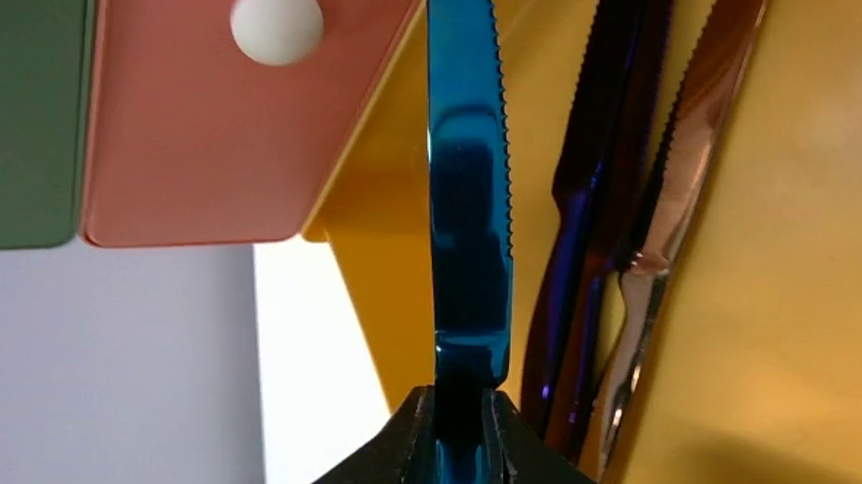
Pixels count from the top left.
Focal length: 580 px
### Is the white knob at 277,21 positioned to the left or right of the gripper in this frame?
Left

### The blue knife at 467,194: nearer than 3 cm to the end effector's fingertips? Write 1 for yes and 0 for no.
0

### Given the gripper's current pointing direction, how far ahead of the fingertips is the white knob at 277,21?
~5.9 cm

